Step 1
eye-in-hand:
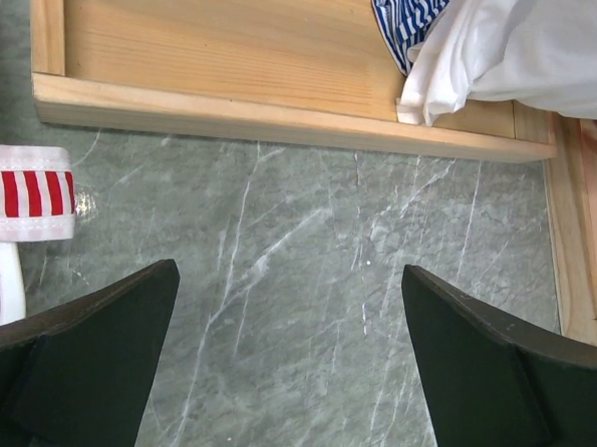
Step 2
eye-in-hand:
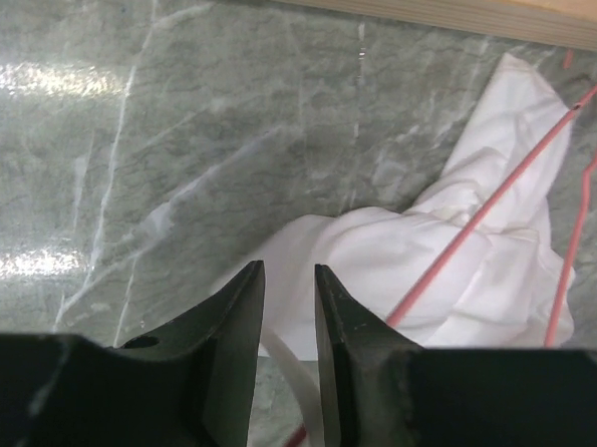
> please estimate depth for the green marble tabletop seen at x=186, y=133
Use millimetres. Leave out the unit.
201
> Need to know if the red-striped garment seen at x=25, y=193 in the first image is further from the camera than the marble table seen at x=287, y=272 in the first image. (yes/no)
No
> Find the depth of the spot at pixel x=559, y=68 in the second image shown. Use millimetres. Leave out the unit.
278
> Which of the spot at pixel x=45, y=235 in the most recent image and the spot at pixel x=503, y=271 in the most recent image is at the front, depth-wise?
spot at pixel x=45, y=235 in the most recent image
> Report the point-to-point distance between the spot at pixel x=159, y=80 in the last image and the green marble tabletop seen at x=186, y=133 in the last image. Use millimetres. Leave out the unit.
27
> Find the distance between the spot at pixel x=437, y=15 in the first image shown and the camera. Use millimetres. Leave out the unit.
401
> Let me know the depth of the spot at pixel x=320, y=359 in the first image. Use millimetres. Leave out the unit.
376
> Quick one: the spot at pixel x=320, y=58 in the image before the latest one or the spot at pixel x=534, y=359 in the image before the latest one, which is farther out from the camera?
spot at pixel x=320, y=58 in the image before the latest one
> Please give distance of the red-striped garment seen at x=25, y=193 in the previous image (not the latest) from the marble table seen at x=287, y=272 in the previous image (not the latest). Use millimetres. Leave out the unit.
223
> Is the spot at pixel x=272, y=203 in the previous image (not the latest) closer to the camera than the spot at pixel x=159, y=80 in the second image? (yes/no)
No
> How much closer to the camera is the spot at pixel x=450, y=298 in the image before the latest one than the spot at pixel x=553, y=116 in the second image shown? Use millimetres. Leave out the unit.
171
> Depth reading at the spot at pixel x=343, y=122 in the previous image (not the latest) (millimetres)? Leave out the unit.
338
